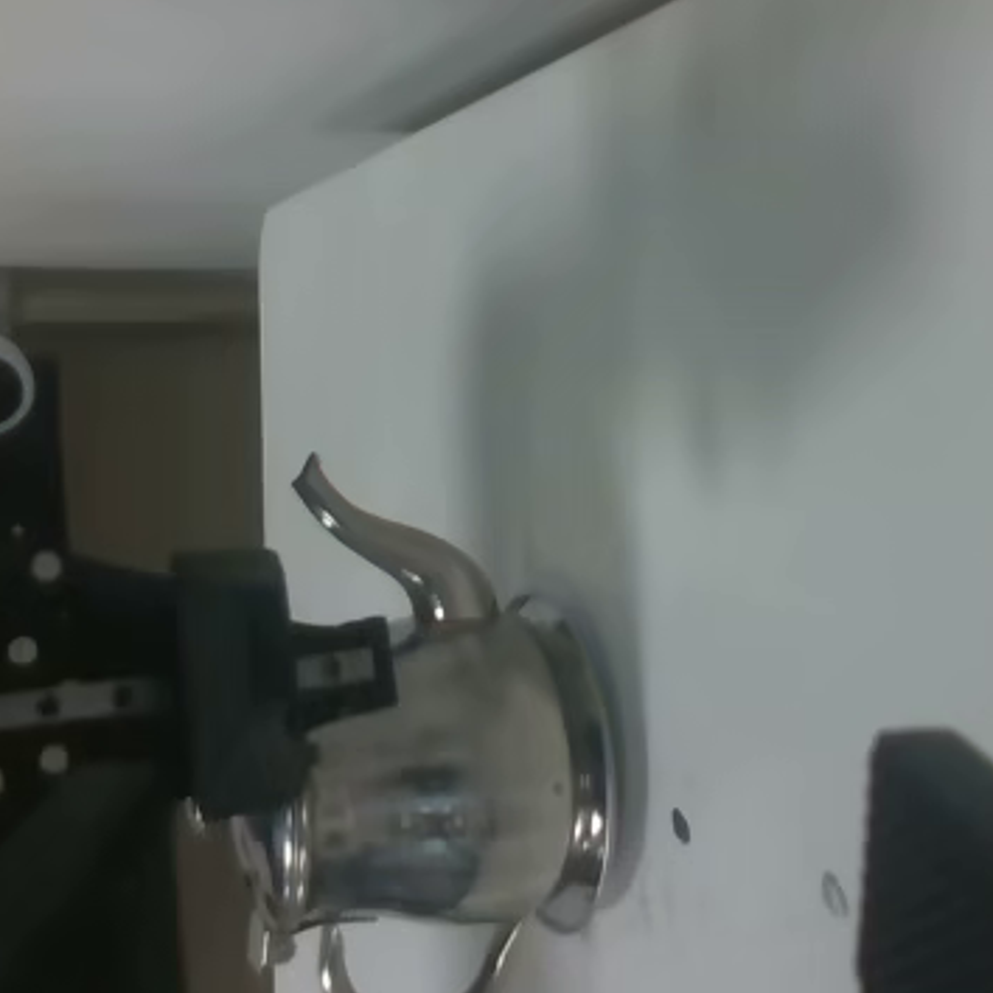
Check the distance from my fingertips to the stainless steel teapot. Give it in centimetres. Something like 31.0 cm.
